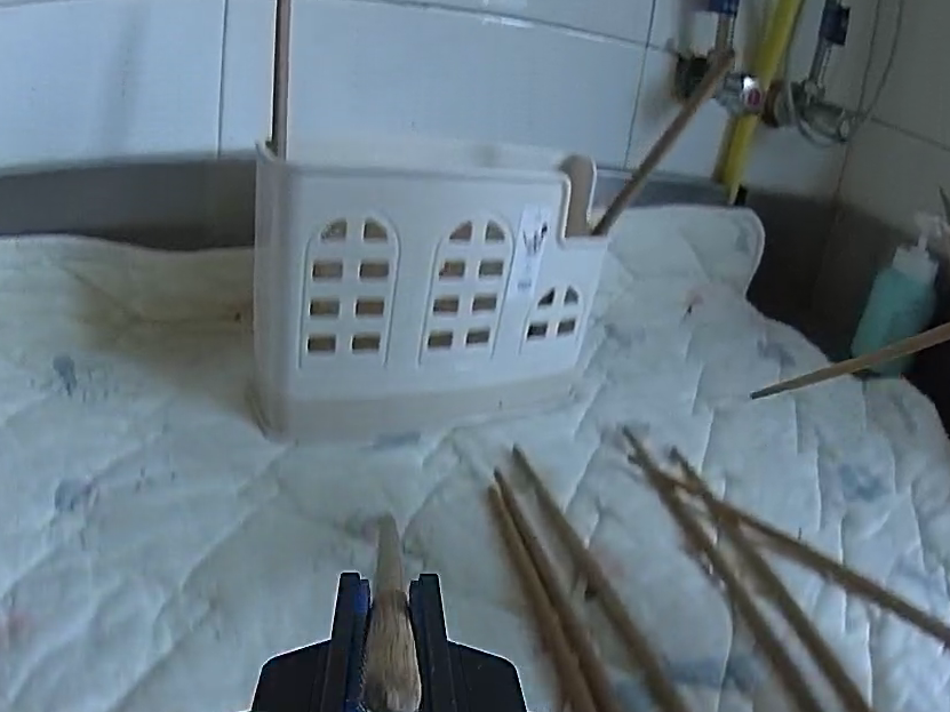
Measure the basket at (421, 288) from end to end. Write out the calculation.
Actual size ~ 15.8 cm
Edges: (430, 142), (430, 425)
Apparent size = 425 - 142 = 283 px
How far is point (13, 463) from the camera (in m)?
0.315
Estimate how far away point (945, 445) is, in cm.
42.8
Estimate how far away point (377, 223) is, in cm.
31.3
